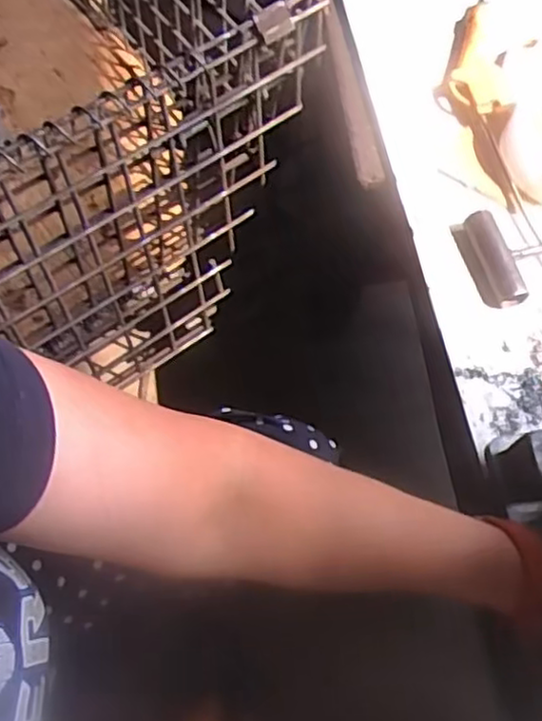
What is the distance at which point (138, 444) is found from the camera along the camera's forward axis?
303 millimetres

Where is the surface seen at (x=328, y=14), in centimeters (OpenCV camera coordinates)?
(5.8, -34.7, 70.1)

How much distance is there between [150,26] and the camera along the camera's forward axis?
3.110ft

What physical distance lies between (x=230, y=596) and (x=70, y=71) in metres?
0.820

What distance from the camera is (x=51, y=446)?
0.263 m

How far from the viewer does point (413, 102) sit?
66.5 centimetres

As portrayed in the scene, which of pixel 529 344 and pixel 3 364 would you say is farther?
pixel 529 344

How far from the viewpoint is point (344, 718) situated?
37.41 inches

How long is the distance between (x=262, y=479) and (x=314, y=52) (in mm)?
500

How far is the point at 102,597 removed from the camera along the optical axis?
0.540m

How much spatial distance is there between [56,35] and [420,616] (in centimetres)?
102.2

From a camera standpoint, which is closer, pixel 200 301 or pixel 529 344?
pixel 529 344

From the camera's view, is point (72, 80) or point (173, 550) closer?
point (173, 550)

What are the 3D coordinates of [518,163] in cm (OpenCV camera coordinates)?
(22.4, -17.8, 63.2)

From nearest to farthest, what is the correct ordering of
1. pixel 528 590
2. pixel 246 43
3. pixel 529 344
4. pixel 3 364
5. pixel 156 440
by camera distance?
1. pixel 3 364
2. pixel 156 440
3. pixel 528 590
4. pixel 529 344
5. pixel 246 43

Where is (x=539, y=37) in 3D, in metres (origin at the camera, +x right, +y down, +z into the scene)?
(0.269, -0.324, 0.703)

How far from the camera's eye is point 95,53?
3.531ft

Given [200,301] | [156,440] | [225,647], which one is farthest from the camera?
[225,647]

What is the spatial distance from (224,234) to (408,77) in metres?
0.261

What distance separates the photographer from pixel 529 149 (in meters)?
0.636

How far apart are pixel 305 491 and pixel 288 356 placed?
72.6 cm

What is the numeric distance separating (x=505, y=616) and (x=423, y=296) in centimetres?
67.6

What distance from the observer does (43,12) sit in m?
1.079
